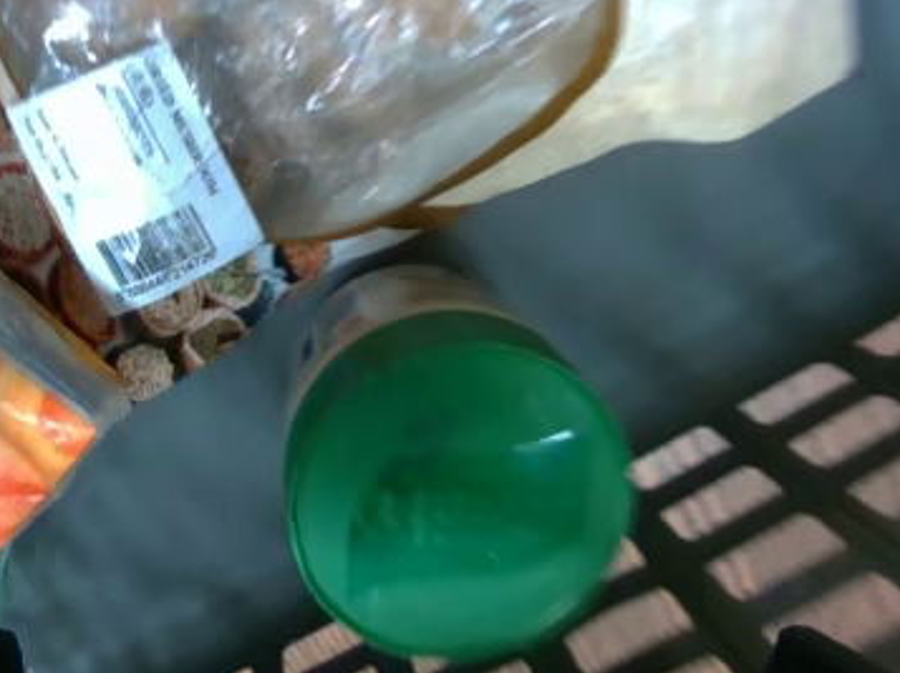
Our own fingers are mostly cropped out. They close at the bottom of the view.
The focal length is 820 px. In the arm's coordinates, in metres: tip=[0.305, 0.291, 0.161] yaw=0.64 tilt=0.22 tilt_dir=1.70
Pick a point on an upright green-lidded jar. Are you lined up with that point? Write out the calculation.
Upright green-lidded jar: at (452, 495)
Spot straight below the gripper: (342, 472)
Gap right in the image ≈ 0.020 m
Gap up in the image ≈ -0.005 m
Image right, in the arm's axes = (cos(yaw), sin(yaw)) = (cos(0.64), sin(0.64)) = (0.802, 0.597)
Image up, in the arm's axes = (-sin(yaw), cos(yaw)) = (-0.597, 0.802)
Move = gap right · image right + gap up · image up = 0.020 · (0.802, 0.597) + (-0.005) · (-0.597, 0.802) = (0.019, 0.008) m
Goal = tip + move = (0.305, 0.291) + (0.019, 0.008) = (0.324, 0.299) m
Distance to move = √(0.019² + 0.008²) = 0.021 m
Lined up (within 0.02 m)? 0.021 ≥ 0.02, so no
